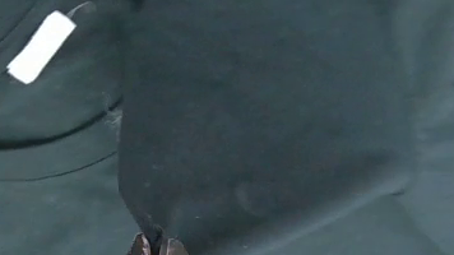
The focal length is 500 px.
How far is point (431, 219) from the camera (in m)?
0.426
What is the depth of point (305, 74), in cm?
27.0
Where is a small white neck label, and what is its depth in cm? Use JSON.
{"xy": [56, 27], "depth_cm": 21.8}
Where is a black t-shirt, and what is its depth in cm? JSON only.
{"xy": [319, 133], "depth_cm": 27.0}
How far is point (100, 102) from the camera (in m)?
0.247
